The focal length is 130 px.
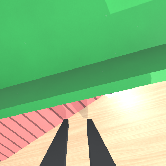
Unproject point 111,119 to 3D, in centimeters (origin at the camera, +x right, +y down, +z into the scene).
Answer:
(2.7, 3.5, 12.6)

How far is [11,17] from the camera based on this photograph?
8.5 cm

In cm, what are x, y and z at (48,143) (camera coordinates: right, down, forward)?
(-3.8, 6.6, 14.2)

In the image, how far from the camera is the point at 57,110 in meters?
0.121

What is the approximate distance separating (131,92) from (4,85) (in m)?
0.107

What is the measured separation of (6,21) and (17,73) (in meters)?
0.037

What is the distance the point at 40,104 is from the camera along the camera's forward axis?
71 mm

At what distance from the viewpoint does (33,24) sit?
8.7 centimetres

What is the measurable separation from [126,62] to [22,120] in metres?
0.110

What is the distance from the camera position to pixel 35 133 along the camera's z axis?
0.443 feet

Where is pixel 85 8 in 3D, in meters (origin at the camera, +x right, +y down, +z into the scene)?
(0.001, -0.047, 0.083)

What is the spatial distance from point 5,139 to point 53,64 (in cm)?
10.6

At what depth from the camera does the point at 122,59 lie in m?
0.087

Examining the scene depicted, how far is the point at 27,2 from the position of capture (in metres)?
0.082

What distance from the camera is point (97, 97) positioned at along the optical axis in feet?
0.376

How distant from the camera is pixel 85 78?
78 millimetres
